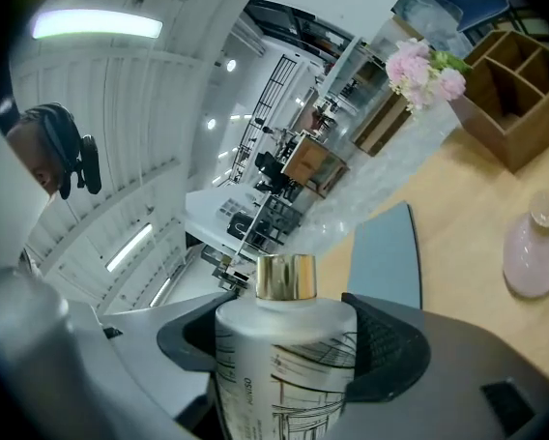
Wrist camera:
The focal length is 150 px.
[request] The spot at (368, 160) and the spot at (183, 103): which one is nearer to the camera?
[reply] The spot at (368, 160) is closest.
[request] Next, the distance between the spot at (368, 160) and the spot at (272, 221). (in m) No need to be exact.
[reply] About 2.0 m, straight-line.
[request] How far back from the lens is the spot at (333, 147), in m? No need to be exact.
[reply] The spot at (333, 147) sits about 1.9 m away.
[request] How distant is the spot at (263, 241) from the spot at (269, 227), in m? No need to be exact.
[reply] Just about 0.6 m.
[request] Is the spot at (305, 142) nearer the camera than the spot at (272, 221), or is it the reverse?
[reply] It looks like the spot at (305, 142) is nearer.
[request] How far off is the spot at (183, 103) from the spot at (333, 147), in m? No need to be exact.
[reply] That's roughly 2.6 m.
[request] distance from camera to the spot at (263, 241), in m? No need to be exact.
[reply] Roughly 3.5 m from the viewpoint.
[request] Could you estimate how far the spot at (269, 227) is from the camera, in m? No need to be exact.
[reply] Approximately 3.1 m.
